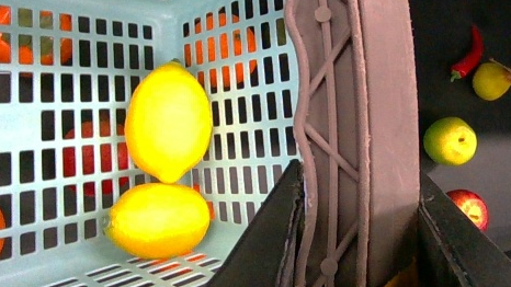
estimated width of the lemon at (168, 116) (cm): 7
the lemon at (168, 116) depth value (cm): 30
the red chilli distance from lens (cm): 83
